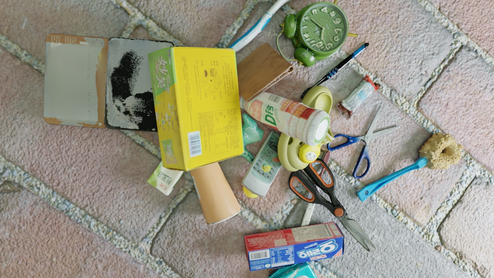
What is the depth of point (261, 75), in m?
0.699
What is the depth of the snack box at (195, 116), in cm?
65.7
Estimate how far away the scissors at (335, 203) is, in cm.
75.4
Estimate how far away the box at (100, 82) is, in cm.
69.3
